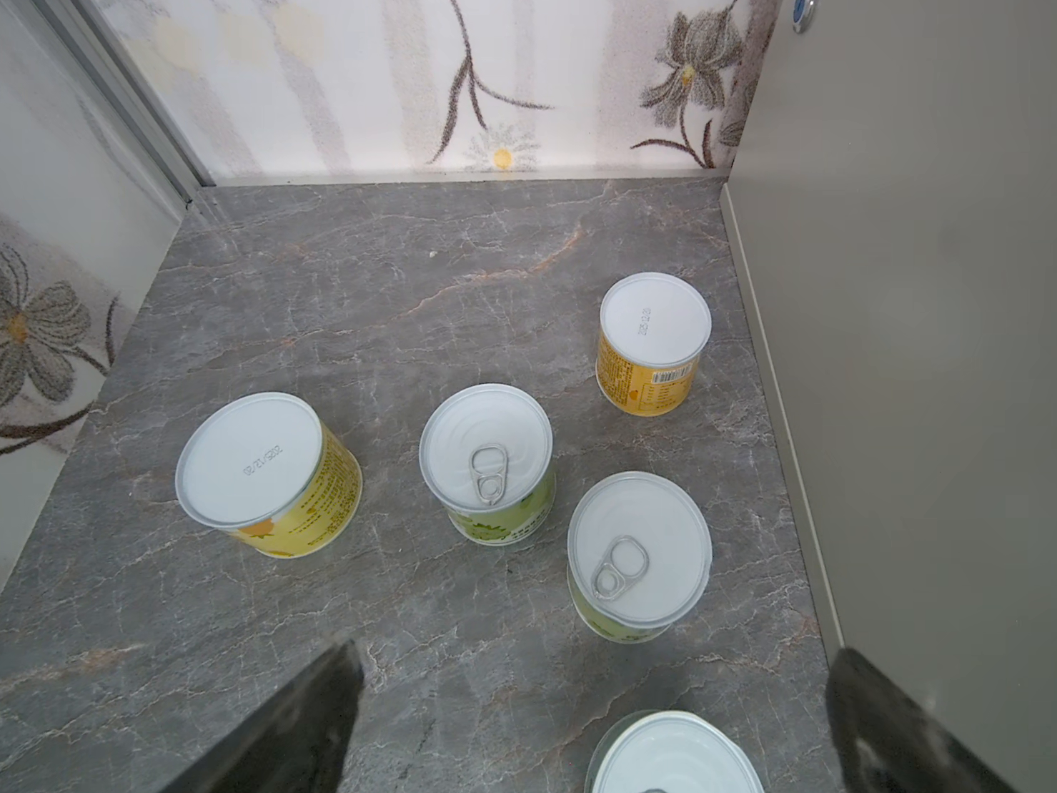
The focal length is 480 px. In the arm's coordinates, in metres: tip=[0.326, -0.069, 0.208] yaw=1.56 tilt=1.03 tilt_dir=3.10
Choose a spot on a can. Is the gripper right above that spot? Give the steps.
Can: at (268, 476)
Going straight down, the gripper lands at: (564, 698)
Error right in the image: about -0.163 m
Error up in the image: about 0.096 m
Image right, in the arm's axes = (cos(yaw), sin(yaw)) = (cos(1.56), sin(1.56)) = (0.011, 1.000)
Image up, in the arm's axes = (-sin(yaw), cos(yaw)) = (-1.000, 0.011)
Move = error right * image right + error up * image up = -0.163 * (0.011, 1.000) + 0.096 * (-1.000, 0.011) = (-0.098, -0.162) m
New position = tip + move = (0.326, -0.069) + (-0.098, -0.162) = (0.228, -0.231) m
Distance to move = sqrt((-0.098)^2 + (-0.162)^2) = 0.189 m
Lined up (within 0.02 m)? 0.189 >= 0.02, so no
